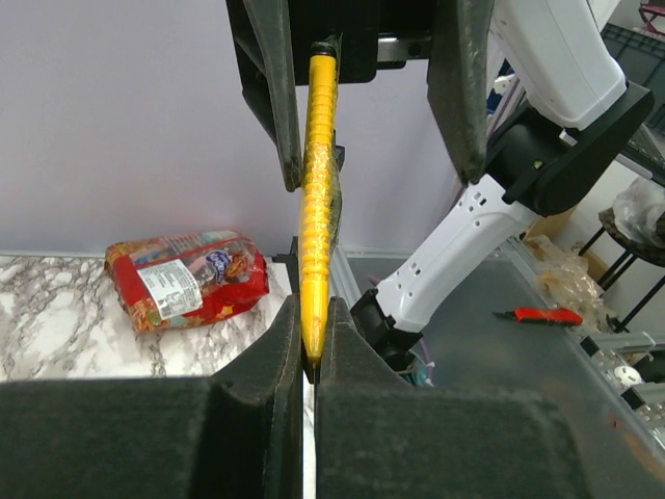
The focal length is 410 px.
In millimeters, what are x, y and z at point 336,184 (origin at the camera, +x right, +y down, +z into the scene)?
(0, -23, 134)

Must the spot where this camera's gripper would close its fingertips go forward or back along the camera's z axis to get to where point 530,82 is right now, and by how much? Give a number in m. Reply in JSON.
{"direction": "forward", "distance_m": 0.181}

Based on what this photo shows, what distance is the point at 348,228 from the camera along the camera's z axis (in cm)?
80.9

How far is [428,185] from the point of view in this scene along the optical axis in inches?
31.34

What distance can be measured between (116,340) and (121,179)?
24.5 centimetres

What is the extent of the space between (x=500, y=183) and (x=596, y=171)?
0.272 feet

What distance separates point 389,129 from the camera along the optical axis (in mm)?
693

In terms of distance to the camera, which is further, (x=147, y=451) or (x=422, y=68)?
(x=422, y=68)

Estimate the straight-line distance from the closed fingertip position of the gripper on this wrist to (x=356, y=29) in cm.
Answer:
11.6

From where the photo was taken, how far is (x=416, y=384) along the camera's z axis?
59.2cm

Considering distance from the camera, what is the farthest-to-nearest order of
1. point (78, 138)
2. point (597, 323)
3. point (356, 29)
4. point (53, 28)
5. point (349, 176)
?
point (597, 323)
point (349, 176)
point (78, 138)
point (53, 28)
point (356, 29)

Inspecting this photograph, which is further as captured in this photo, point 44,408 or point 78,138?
point 78,138

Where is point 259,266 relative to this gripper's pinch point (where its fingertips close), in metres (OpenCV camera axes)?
(-0.110, 0.000, 0.475)

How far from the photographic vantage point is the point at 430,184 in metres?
0.795

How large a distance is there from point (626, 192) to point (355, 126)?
1.622m

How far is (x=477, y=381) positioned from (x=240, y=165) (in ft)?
1.684

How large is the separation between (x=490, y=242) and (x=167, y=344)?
0.433 meters

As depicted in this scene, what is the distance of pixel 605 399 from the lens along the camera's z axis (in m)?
0.688

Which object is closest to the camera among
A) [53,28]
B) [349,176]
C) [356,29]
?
[356,29]

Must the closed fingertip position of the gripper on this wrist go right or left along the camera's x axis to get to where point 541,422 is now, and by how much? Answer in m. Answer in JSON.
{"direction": "right", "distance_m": 0.022}

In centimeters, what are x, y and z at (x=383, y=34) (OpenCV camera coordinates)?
(2.2, -9.9, 18.3)

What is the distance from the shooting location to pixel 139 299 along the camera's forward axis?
0.522m

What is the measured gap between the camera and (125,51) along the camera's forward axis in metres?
0.514

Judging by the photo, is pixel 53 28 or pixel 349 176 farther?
pixel 349 176

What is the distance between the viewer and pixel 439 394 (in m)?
0.032

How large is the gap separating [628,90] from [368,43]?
27.9 cm

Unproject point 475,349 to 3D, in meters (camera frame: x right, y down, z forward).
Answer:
(0.241, 0.164, 0.697)
